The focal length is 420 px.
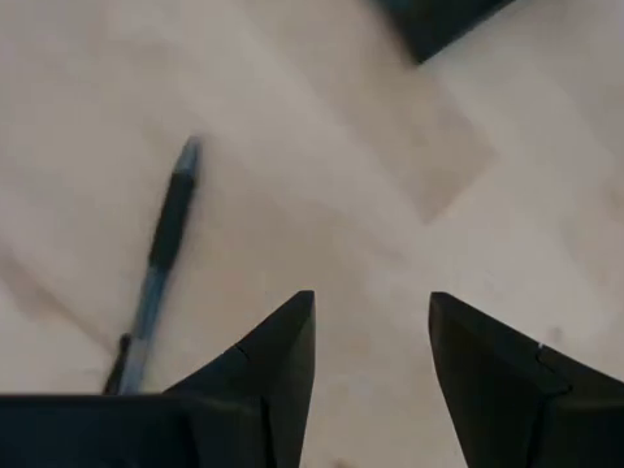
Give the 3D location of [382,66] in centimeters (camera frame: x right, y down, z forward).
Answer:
(3.3, -7.7, 19.1)

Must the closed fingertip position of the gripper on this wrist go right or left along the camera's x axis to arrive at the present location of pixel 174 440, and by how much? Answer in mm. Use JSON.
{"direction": "left", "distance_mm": 27}

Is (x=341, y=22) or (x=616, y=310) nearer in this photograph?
(x=341, y=22)

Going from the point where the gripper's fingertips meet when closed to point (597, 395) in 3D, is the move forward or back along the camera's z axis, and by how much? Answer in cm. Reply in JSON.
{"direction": "back", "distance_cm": 5.4}

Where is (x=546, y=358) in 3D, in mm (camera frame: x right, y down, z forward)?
(39, 20, 67)

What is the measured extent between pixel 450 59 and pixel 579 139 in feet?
0.272

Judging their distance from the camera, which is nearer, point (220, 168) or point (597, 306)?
point (220, 168)

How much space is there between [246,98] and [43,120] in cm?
8.1

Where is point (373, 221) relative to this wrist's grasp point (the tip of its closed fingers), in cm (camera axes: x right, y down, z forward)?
(1.4, -2.5, 9.1)

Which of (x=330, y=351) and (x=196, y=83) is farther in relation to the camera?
(x=330, y=351)

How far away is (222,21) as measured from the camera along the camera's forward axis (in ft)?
0.584

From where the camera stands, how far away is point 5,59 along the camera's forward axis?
0.548 feet

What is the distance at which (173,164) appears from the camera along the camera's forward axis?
0.181 meters

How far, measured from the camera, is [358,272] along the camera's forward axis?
0.201 metres

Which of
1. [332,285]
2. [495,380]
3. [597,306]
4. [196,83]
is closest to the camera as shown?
[495,380]

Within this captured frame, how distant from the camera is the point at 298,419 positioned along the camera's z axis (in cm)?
8.1

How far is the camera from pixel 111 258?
182mm

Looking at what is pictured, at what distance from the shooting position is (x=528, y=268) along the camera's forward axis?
0.216 metres

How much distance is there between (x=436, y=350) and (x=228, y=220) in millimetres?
117

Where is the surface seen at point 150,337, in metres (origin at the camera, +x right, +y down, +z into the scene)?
(-0.071, 0.046, 0.188)

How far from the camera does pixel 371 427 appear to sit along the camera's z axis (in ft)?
0.693

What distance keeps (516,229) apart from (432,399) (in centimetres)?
9.9

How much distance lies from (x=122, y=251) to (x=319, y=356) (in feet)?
0.331

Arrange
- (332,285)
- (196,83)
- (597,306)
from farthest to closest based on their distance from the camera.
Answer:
1. (597,306)
2. (332,285)
3. (196,83)

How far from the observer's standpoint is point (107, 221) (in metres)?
0.180

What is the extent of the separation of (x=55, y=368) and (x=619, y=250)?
288 millimetres

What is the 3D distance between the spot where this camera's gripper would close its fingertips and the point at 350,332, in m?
0.099
